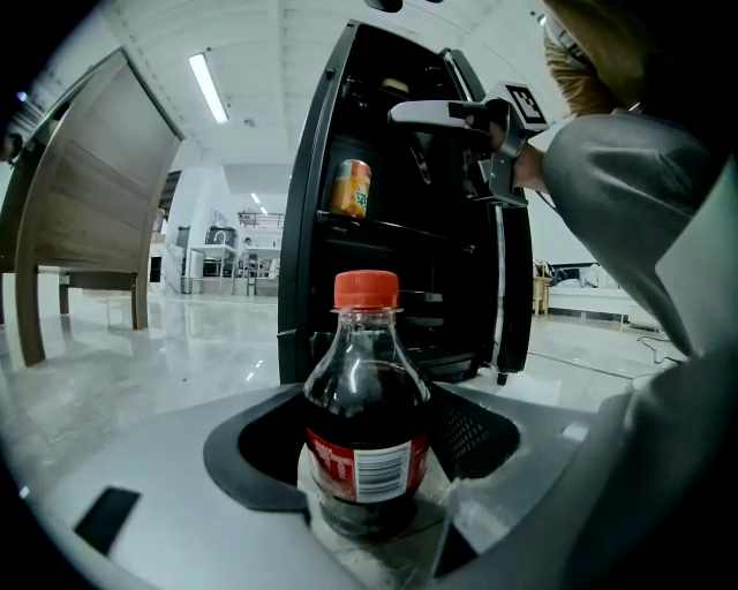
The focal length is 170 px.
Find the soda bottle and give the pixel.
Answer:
[368,426]

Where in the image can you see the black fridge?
[461,288]

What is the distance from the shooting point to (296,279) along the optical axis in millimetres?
207

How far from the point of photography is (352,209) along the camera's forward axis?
25.5 cm

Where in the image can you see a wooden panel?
(82, 196)

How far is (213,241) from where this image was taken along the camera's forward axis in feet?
9.010

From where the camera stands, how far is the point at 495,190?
0.148 metres

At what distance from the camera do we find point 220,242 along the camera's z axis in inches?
109.19
